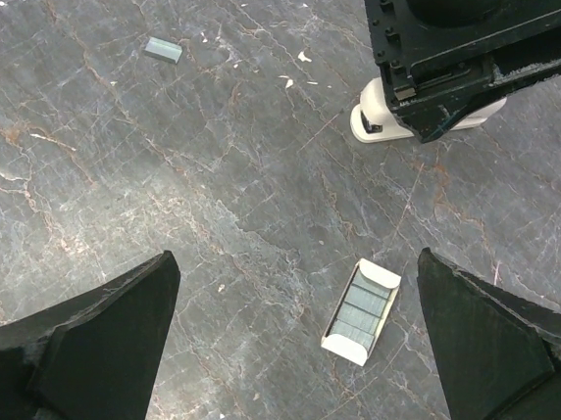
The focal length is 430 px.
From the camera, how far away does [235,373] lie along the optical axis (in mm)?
273

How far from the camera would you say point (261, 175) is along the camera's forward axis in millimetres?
303

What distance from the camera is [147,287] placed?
0.121 metres

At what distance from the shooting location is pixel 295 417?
26.8cm

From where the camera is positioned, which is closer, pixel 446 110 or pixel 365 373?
pixel 446 110

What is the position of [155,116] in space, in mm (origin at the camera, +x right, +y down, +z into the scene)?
(-89, -68, 309)

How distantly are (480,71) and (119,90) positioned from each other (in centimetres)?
24.2

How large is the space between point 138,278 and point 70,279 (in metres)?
0.195

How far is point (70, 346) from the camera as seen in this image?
0.082 metres

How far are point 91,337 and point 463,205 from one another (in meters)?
0.277

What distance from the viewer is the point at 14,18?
32.2cm

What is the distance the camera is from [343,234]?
29.6 centimetres

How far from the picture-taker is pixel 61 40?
32.0cm

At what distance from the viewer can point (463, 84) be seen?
0.195m

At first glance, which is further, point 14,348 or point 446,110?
point 446,110

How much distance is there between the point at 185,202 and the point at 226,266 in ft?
0.174

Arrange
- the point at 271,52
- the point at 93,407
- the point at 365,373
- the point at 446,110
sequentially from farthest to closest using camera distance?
the point at 271,52, the point at 365,373, the point at 446,110, the point at 93,407

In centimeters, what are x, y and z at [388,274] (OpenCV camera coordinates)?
(7.2, 4.3, 27.5)

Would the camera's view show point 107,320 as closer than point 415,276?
Yes

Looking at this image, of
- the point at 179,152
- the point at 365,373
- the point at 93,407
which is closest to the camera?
the point at 93,407

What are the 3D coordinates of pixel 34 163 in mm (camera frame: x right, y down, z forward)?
(-168, -32, 298)

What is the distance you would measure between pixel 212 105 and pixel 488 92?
0.610 ft

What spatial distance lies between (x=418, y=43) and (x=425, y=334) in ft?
0.617
